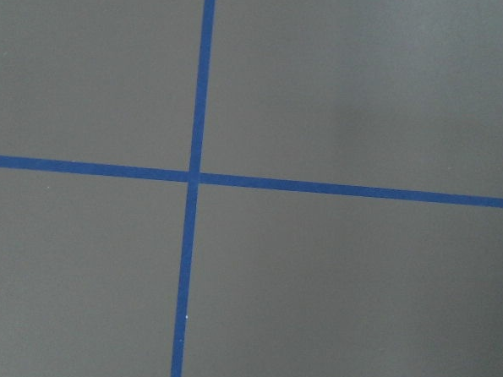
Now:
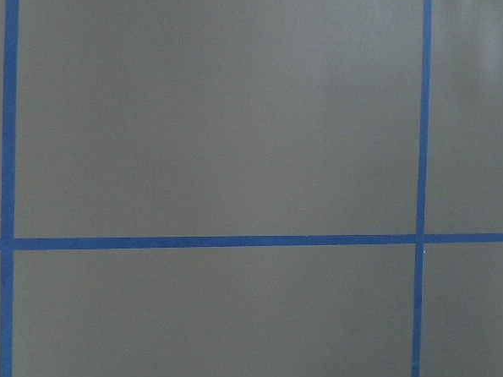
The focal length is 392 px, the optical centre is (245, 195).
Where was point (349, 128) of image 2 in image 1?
[477, 104]
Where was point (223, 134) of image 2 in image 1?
[362, 103]
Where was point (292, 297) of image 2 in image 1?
[416, 264]
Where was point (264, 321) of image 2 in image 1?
[388, 285]
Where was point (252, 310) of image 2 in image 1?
[378, 273]
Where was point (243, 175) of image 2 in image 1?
[377, 143]
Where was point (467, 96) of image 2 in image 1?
out of view
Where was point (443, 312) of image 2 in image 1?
out of view
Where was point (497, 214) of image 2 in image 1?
out of view
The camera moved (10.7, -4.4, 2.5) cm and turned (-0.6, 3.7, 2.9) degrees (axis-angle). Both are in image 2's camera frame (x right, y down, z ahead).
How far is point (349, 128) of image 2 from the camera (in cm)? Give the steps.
Same point in image 1: (477, 104)
Lens distortion: small
With the camera's turn undone = (477, 104) rotated by (0.6, -3.7, -2.9) degrees = (440, 92)
Shift in x = 440 − 349 = 91 px
Pixels from centre = 440 − 245 = 195 px
Depth = (focal length × move right − pixels from centre × move ahead) ÷ shift = (392 × 10.7 − 195 × 2.5) ÷ 91 = (4194.4 − 487.5) ÷ 91 = 3706.9 ÷ 91 = 40.7 cm
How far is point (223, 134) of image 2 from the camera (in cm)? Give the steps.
Same point in image 1: (362, 103)
Lens distortion: small
With the camera's turn undone = (362, 103) rotated by (0.6, -3.7, -2.9) degrees = (330, 95)
Shift in x = 330 − 223 = 107 px
Pixels from centre = 330 − 245 = 85 px
Depth = (focal length × move right − pixels from centre × move ahead) ÷ shift = (392 × 10.7 − 85 × 2.5) ÷ 107 = (4194.4 − 212.5) ÷ 107 = 3981.9 ÷ 107 = 37.2 cm
